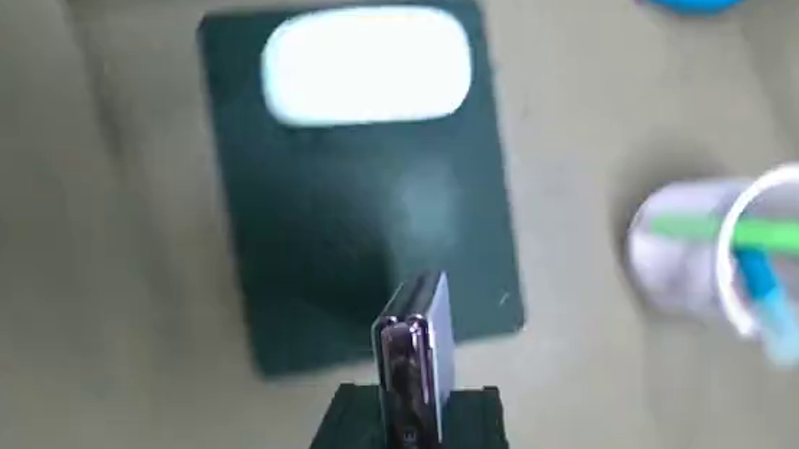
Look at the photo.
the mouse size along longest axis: 11.5 centimeters
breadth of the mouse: 6.2 centimeters
